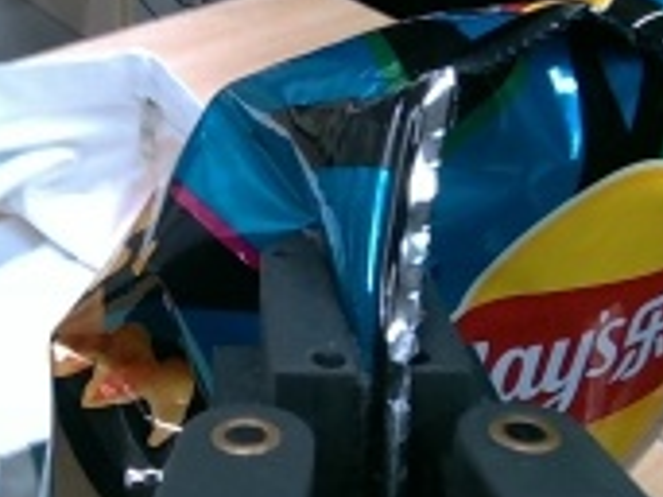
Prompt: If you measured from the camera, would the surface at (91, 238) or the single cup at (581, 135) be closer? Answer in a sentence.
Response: I don't see any single cup in this image.

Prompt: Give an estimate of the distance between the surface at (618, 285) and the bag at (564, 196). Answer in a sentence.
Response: In the real scene, the surface at (618, 285) and the bag at (564, 196) are separated by 23 mm, point to point.

